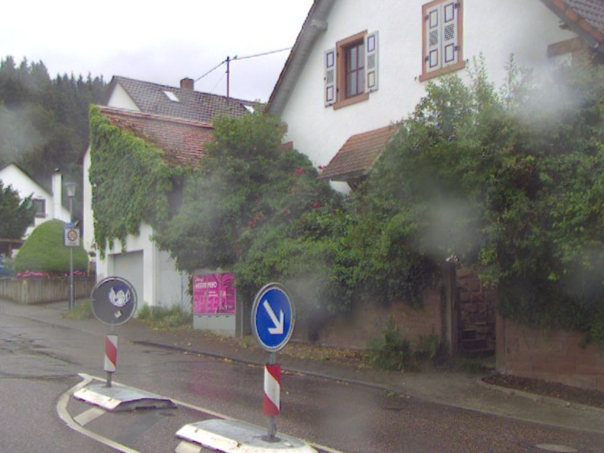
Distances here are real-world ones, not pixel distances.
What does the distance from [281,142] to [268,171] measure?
7.62 ft

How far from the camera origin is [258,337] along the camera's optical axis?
7.87m

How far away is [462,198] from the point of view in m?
12.9

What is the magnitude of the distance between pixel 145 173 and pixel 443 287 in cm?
1155

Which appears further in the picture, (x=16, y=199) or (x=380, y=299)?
(x=16, y=199)

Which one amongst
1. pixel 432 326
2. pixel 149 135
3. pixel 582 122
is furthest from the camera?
pixel 149 135

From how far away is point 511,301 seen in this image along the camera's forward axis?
47.5 feet

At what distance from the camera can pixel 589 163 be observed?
1264 cm

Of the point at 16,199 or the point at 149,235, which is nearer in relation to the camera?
the point at 149,235

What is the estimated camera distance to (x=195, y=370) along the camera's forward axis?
7.75 meters

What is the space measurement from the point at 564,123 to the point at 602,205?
5.71 feet

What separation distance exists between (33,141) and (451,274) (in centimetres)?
1608

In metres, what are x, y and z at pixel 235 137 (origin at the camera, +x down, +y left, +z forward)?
(-2.15, 1.74, 20.03)

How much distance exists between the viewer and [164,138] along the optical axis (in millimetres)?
26611

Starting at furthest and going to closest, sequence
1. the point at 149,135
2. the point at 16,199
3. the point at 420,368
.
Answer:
the point at 16,199 > the point at 149,135 > the point at 420,368

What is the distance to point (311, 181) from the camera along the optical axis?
65.7 feet

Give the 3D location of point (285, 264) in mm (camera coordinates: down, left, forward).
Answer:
(826, 399, 17782)

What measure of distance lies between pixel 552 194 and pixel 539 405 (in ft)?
9.92

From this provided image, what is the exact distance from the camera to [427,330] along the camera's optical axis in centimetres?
1543

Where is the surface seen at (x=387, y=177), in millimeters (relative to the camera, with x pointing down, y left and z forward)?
(-801, -1429, 14066)

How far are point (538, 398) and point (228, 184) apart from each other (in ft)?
31.9

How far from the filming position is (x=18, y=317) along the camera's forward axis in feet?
83.5

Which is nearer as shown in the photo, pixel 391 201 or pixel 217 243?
pixel 391 201
